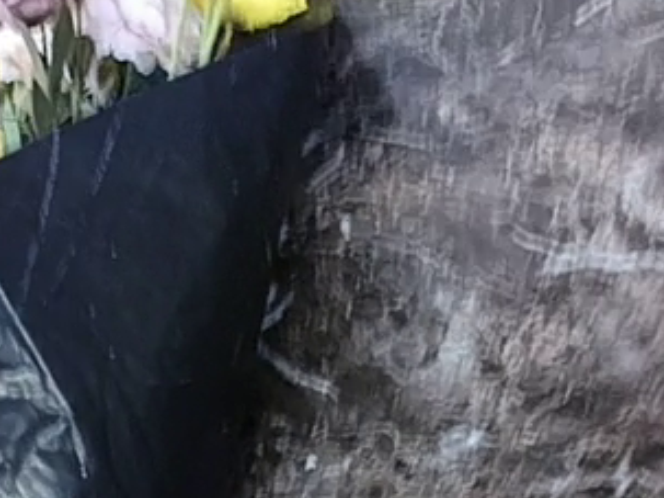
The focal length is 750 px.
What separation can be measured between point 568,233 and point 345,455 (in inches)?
4.48

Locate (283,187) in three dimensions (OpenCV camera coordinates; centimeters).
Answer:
(-1.7, -2.2, 27.2)

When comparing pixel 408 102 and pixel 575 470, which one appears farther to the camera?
pixel 408 102

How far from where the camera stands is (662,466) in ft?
0.71

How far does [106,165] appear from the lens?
225mm

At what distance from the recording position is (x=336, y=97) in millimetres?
339

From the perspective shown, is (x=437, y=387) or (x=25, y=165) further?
(x=437, y=387)

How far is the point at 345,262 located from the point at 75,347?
0.407 feet

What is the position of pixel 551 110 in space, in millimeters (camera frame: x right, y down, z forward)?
(88, -56, 291)

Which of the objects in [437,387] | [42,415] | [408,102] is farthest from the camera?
[408,102]

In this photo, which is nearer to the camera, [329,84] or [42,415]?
[42,415]

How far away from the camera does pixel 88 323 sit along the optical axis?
0.21m

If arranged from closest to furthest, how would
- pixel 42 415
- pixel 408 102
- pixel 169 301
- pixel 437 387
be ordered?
1. pixel 42 415
2. pixel 169 301
3. pixel 437 387
4. pixel 408 102

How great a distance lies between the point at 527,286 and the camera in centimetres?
26.3

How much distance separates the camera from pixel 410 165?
306 mm

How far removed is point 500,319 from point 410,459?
5.8 cm

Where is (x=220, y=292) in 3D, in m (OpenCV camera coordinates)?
(-0.036, 0.014, 0.239)

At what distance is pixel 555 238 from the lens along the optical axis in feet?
0.88

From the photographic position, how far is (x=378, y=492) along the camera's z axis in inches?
9.84

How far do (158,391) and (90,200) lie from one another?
0.06 meters

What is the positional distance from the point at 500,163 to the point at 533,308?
0.206 ft

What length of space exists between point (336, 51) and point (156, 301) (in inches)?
7.06

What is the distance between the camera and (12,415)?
19.9cm
